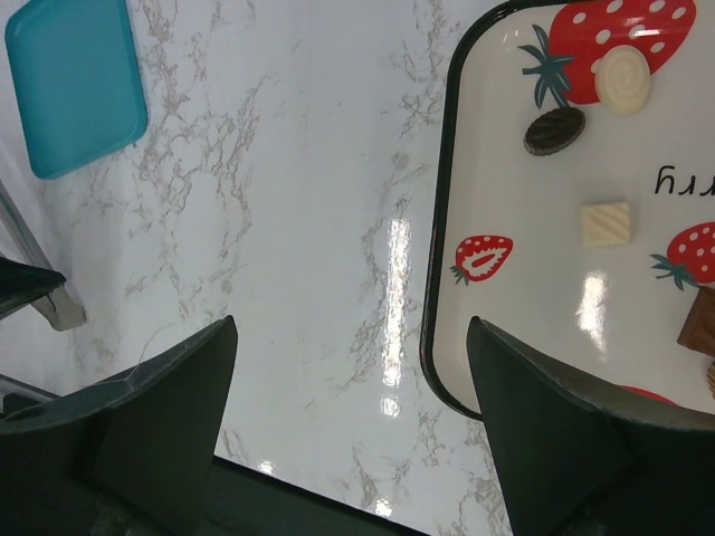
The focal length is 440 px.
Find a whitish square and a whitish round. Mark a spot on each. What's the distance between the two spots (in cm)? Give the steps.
Whitish square: pixel (604, 221), depth: about 24.9 cm
Whitish round: pixel (621, 78), depth: about 24.0 cm
Offset in the image plane: about 7.8 cm
Depth offset = 24.9 - 24.0 = 0.9 cm
Total distance = sqrt(offset in the image plane^2 + depth offset^2) = sqrt(7.8^2 + 0.9^2) = 7.9 cm
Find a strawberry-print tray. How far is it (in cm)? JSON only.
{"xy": [441, 223], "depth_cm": 29.1}
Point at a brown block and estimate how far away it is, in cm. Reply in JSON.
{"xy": [698, 321], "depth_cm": 23.7}
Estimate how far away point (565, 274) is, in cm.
27.4
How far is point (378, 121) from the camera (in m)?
0.321
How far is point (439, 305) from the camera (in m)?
0.301
